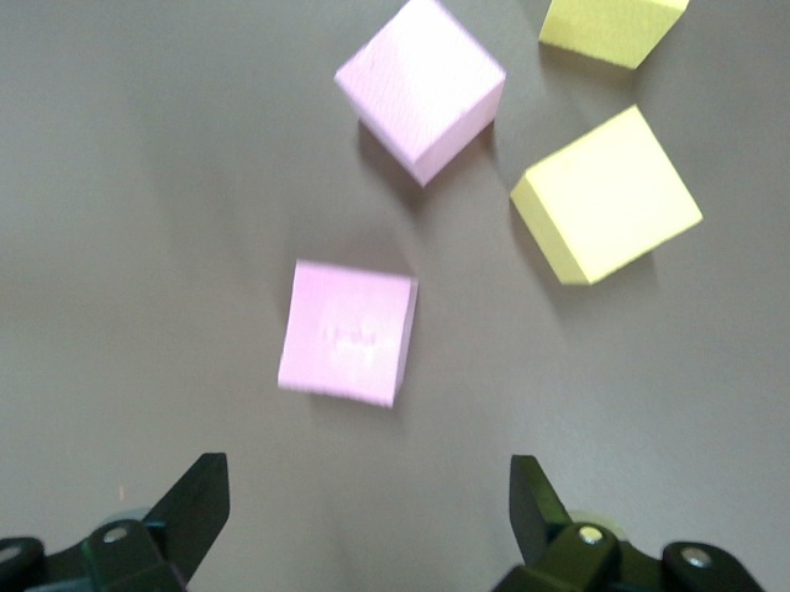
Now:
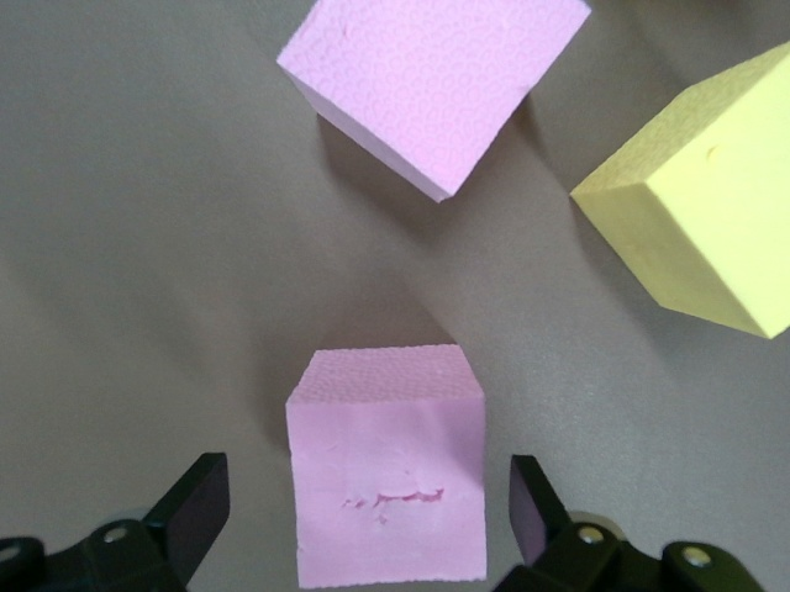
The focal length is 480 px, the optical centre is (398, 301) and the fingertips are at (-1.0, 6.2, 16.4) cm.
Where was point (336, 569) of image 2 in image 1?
[302, 373]
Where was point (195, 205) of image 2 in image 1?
[272, 159]
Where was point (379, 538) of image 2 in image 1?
[332, 360]
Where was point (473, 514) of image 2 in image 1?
[390, 358]
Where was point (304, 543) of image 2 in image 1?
[287, 352]
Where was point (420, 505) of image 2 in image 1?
[360, 345]
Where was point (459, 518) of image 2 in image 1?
[382, 359]
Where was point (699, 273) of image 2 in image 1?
[557, 238]
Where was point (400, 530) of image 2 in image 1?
[345, 358]
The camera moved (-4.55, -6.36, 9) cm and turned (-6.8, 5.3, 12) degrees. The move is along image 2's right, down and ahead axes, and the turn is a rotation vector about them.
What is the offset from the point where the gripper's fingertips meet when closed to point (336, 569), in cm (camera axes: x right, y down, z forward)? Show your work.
Same point in image 1: (302, 373)
Lens distortion: small
Without the rotation = (302, 373) rotated by (6.8, -5.3, -12) degrees = (268, 340)
Shift in y = 340 - 569 = -229 px
Pixels from centre = 340 - 301 = 39 px
Depth = (focal length * move down - pixels from centre * move ahead) / shift = (480 * (-6.36) - 39 * 9) / (-229) = (-3052.8 - 351) / (-229) = -3403.8 / (-229) = 14.9 cm
Right of the camera = (x - centre x) * depth / focal length = (336 - 398) * 14.9 / 480 = -1.9 cm
Down from the camera = (y - centre y) * depth / focal length = (569 - 301) * 14.9 / 480 = 8.3 cm
Offset = (right, down, depth) - fingertips = (-1.9, 8.3, 14.9) - (-1.0, 6.2, 16.4) = (-0.9, 2.1, -1.5) cm
Would closing now pinch that exact spot? no
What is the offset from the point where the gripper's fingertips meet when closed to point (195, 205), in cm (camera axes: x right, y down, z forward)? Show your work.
Same point in image 1: (272, 159)
Lens distortion: small
Without the rotation = (272, 159) rotated by (6.8, -5.3, -12) degrees = (182, 126)
Shift in y = 126 - 205 = -79 px
Pixels from centre = 126 - 301 = -175 px
Depth = (focal length * move down - pixels from centre * move ahead) / shift = (480 * (-6.36) - (-175) * 9) / (-79) = (-3052.8 - (-1575)) / (-79) = -1477.8 / (-79) = 18.7 cm
Right of the camera = (x - centre x) * depth / focal length = (195 - 398) * 18.7 / 480 = -7.9 cm
Down from the camera = (y - centre y) * depth / focal length = (205 - 301) * 18.7 / 480 = -3.7 cm
Offset = (right, down, depth) - fingertips = (-7.9, -3.7, 18.7) - (-1.0, 6.2, 16.4) = (-6.9, -9.9, 2.3) cm
Would closing now pinch that exact spot? no
